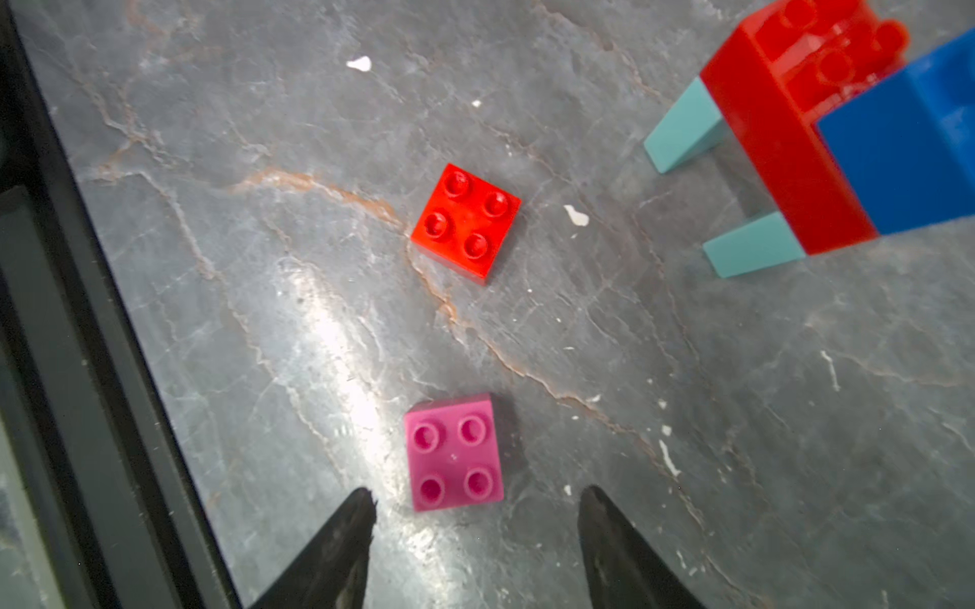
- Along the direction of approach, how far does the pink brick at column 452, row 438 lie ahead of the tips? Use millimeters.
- About 24 mm.
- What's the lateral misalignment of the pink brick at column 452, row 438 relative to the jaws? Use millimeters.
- About 10 mm left.
